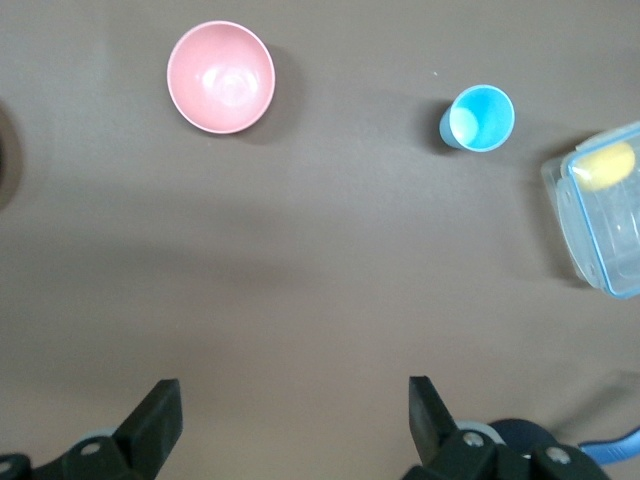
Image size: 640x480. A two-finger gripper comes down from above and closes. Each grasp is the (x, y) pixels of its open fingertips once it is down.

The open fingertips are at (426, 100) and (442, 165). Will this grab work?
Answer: No

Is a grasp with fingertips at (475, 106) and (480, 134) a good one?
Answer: No

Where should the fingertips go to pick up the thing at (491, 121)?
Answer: [[464, 86], [487, 154]]

